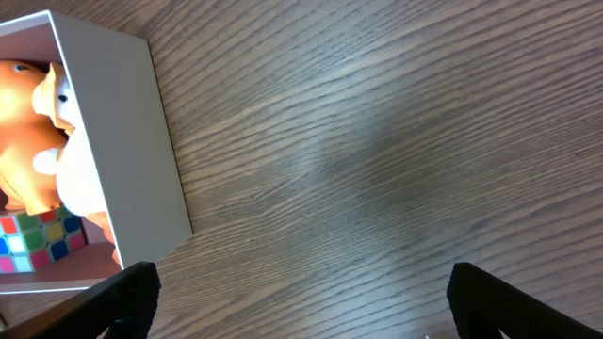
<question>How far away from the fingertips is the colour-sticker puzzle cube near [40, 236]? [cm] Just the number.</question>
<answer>31.2</answer>
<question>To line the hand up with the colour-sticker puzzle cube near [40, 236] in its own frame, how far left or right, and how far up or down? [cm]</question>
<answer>24.6 left, 10.7 down</answer>
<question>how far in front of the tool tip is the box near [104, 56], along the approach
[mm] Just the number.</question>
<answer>161</answer>
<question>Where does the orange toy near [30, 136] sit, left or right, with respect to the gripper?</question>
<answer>left</answer>
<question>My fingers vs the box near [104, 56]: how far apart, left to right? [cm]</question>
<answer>14.3 left</answer>
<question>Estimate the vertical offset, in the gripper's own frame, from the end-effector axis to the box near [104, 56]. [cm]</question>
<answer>5.4 up</answer>
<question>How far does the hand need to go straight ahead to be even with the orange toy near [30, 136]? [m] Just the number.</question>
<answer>0.176</answer>
